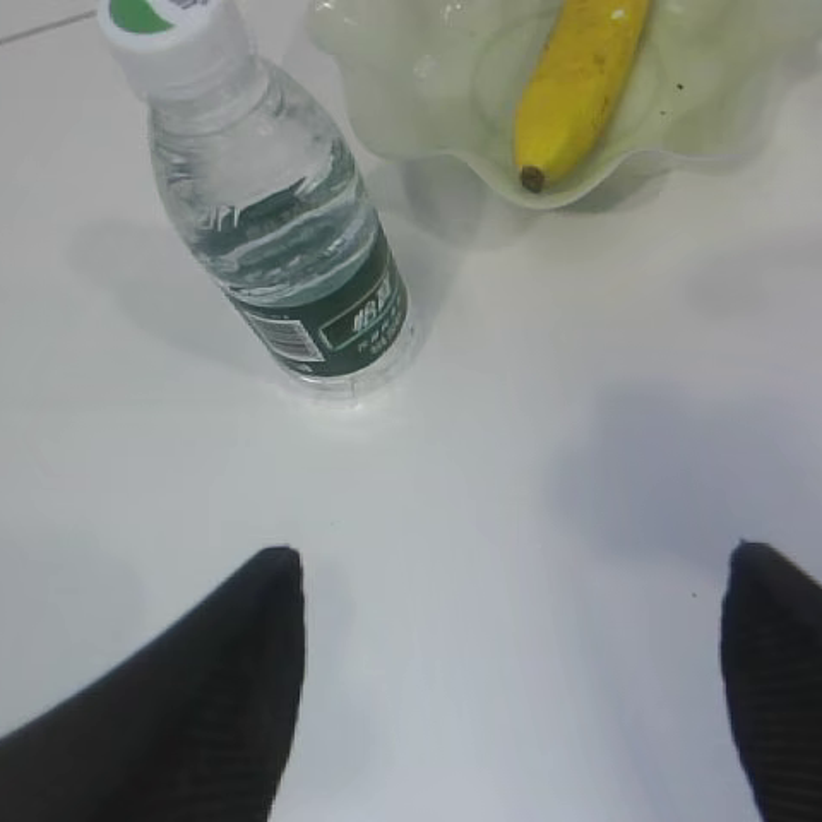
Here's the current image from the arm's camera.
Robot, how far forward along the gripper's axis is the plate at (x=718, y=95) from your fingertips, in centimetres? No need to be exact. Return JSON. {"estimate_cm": 30}
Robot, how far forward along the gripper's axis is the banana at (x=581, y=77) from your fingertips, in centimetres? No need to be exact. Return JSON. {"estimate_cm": 28}
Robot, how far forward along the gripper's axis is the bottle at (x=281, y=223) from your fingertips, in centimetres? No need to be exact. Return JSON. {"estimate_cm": 14}
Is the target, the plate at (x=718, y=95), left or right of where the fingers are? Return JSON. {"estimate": "right"}
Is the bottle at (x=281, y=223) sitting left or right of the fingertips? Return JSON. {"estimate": "left"}
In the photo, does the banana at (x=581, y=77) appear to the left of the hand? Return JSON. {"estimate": false}
